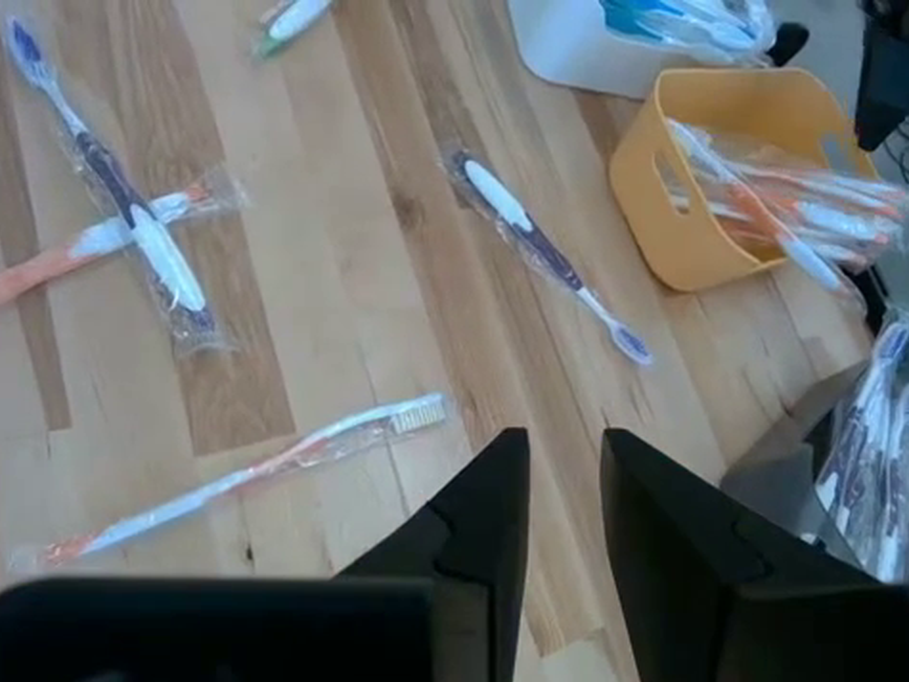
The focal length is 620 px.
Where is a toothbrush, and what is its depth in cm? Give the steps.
Location: (500, 200)
Opposite edges: (457, 153), (645, 365)
Apparent span = √((645 - 457)² + (365 - 153)²) = 283 px
True span ≈ 18.9 cm
Depth = focal length · true span / apparent span = 620 · 18.9 / 283 = 41.4 cm
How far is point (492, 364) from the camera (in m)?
0.368
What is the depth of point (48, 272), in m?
0.282
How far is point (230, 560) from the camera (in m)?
0.275
